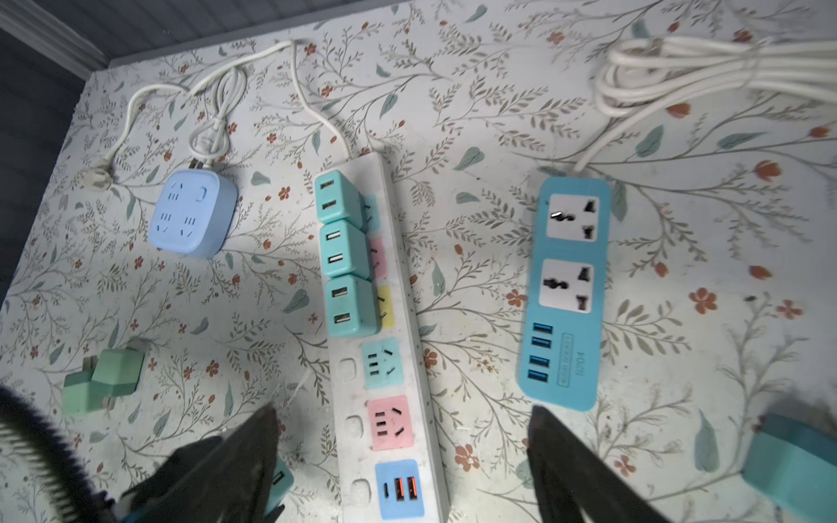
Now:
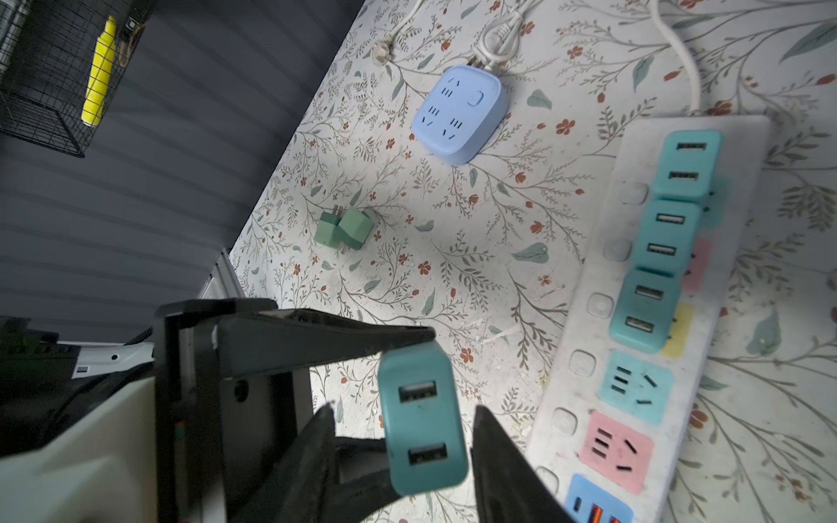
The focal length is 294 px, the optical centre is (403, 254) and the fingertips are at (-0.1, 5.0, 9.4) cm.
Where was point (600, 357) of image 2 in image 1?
[356, 356]
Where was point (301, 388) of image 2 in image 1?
out of view
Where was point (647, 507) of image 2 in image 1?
[421, 449]
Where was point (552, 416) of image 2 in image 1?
[344, 430]
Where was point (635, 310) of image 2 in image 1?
[337, 309]
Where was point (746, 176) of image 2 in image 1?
[380, 189]
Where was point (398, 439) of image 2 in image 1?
out of view
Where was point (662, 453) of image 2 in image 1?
[412, 400]
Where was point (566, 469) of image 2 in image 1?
[369, 466]
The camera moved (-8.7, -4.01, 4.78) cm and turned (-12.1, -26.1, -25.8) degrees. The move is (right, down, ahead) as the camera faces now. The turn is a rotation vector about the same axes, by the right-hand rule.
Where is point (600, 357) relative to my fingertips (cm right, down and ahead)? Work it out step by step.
Match in image 1: (356, 356)
Lens distortion: small
Without the rotation = (356, 356) rotated by (12.1, 26.1, 25.8) degrees = (463, 292)
Disparity in x = 463 - 600 = -137 px
Pixels from centre = 463 - 403 = 60 px
Depth = (focal length × move right - pixels from centre × move ahead) / disparity = (294 × (-8.7) - 60 × 4.78) / (-137) = (-2557.8 - 286.8) / (-137) = -2844.6 / (-137) = 20.8 cm
Right of the camera ≈ 14.0 cm
Down from the camera ≈ 6.8 cm
From the fingertips = (right, down, depth) - fingertips = (14.0, 6.8, 20.8) - (-0.1, 5.0, 9.4) = (14.1, 1.8, 11.4) cm
Is that point where the fingertips would close? no
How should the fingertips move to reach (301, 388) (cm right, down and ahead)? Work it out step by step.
Match in image 1: out of view, so can't triangulate
Depth by eye ≈ 15.1 cm
Right of the camera ≈ -5.2 cm
Down from the camera ≈ 6.4 cm
From the fingertips = (right, down, depth) - fingertips = (-5.2, 6.4, 15.1) - (-0.1, 5.0, 9.4) = (-5.1, 1.4, 5.7) cm
Is that point where the fingertips would close? no
